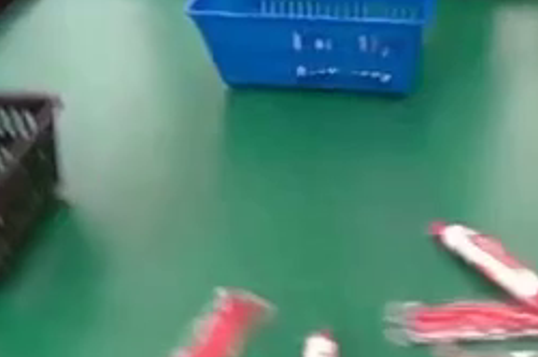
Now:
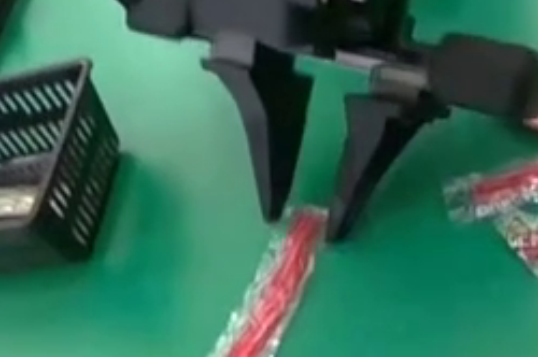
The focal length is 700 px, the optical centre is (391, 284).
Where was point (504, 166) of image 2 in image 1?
[446, 301]
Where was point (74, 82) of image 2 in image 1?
[34, 115]
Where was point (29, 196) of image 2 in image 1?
out of view
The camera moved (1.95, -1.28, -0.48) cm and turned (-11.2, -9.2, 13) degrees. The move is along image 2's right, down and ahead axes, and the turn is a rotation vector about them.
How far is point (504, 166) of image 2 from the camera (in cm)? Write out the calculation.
Match in image 1: (446, 301)
Lens distortion: small
Corrected for the turn = (446, 301) rotated by (11.2, 9.2, -13) degrees = (549, 136)
Parallax in x = 549 - 504 = 45 px
Pixels from centre = 549 - 391 = 158 px
Depth = (focal length * move right - pixels from centre * move ahead) / parallax = (700 * 1.95 - 158 * (-0.48)) / 45 = (1365 - (-75.84)) / 45 = 1440.84 / 45 = 32.0 cm
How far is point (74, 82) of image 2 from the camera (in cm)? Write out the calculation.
Match in image 1: (34, 115)
Lens distortion: small
Corrected for the turn = (34, 115) rotated by (11.2, 9.2, -13) degrees = (107, 54)
Parallax in x = 107 - 74 = 33 px
Pixels from centre = 107 - 391 = -284 px
Depth = (focal length * move right - pixels from centre * move ahead) / parallax = (700 * 1.95 - (-284) * (-0.48)) / 33 = (1365 - 136.32) / 33 = 1228.68 / 33 = 37.2 cm
